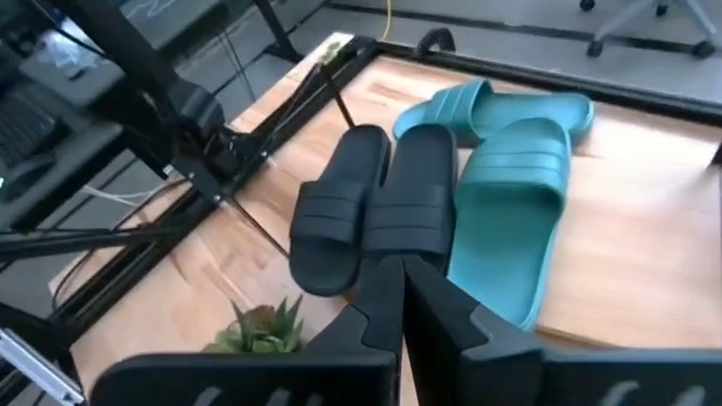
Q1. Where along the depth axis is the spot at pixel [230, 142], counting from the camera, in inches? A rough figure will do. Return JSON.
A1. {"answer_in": 26}

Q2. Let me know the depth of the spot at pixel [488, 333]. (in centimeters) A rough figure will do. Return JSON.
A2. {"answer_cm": 6}

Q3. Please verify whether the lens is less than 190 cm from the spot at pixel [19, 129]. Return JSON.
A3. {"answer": true}

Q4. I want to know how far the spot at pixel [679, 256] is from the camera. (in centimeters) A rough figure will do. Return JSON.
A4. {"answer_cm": 33}

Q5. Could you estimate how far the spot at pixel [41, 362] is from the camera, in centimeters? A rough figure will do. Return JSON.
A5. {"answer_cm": 52}

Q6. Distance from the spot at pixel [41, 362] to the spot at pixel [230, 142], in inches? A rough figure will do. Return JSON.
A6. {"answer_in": 16}

